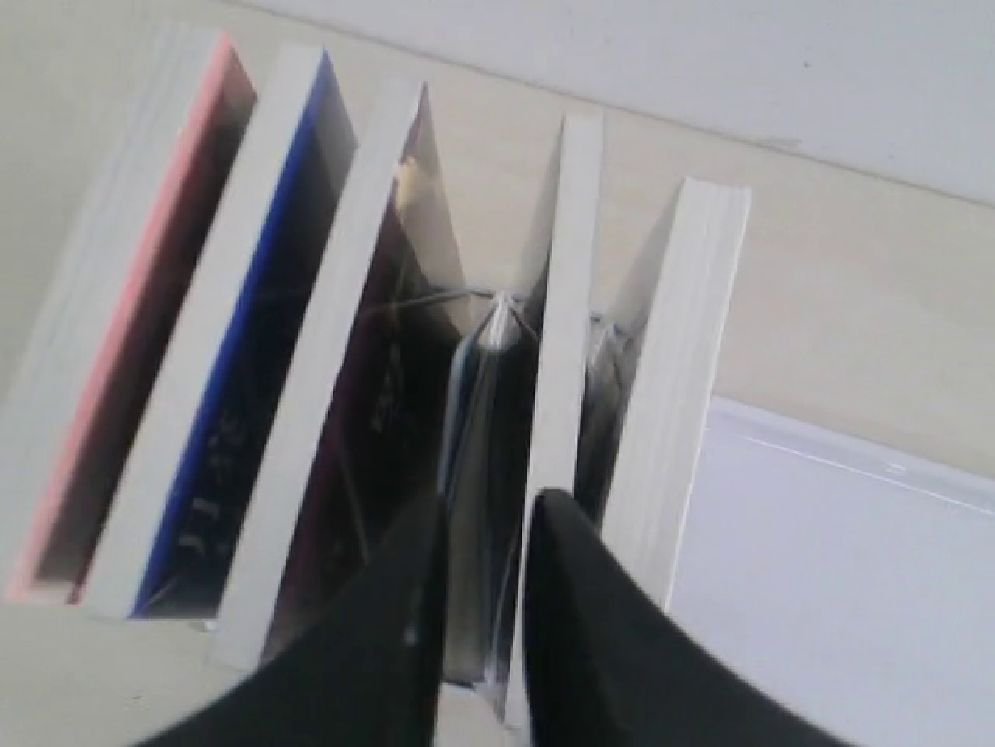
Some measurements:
Query: Describe the move, relative to the hand, that would put the fingertips at the tray at 840,576. Use centimeters.
Result: 16.4 centimetres to the right, 15.8 centimetres down and 19.8 centimetres forward in the gripper frame.
Query: How far does the camera sit from the blue book at 251,336? Use centimeters.
Result: The depth is 19.1 centimetres.
Query: Does the end effector need a leftward or rightward shift to align with the blue book at 251,336?
Result: Left for the blue book at 251,336.
